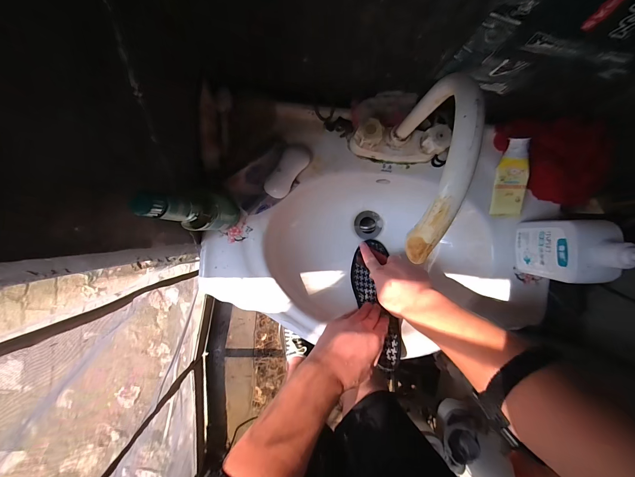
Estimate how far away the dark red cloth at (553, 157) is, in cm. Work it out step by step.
Edge pixels: (493, 145), (611, 145)
Actual size ≈ 17.4 cm
Size in the image = 611 − 493 = 118 px
Focal length ≈ 280 px
Distance = focal length × actual size ÷ size in the image = 280 × 17.4 ÷ 118 = 41.3 cm
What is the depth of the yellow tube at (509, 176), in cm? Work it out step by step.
Edge pixels: (518, 138), (505, 216)
Actual size ≈ 12.4 cm
Size in the image = √((518 − 505)² + (216 − 138)²) = 79 px
Distance = focal length × actual size ÷ size in the image = 280 × 12.4 ÷ 79 = 43.9 cm
